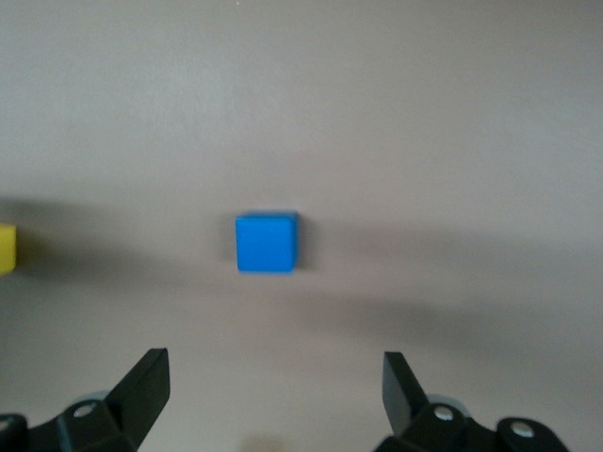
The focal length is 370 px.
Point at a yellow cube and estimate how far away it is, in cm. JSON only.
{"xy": [7, 230], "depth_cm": 38.0}
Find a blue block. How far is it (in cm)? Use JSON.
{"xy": [267, 234], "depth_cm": 32.1}
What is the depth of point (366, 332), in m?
0.37
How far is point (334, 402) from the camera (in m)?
0.39
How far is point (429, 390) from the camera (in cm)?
37.9
